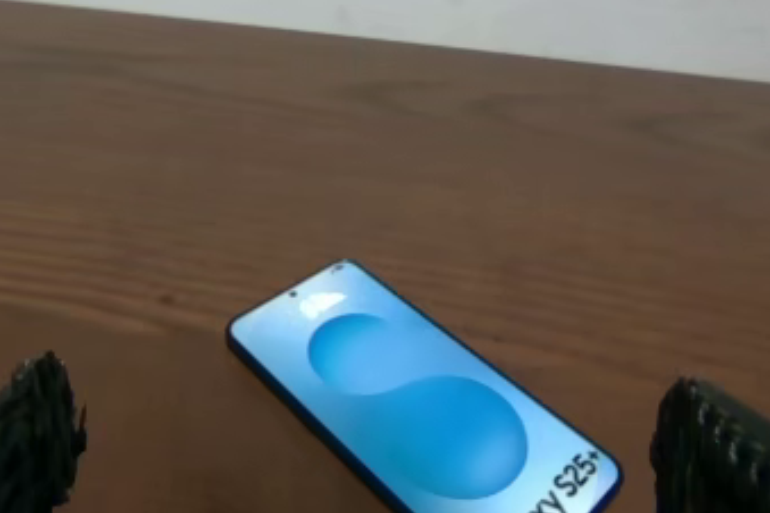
how far r the fingers from the phone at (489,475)
A. 312mm
B. 193mm
C. 120mm
-> B.
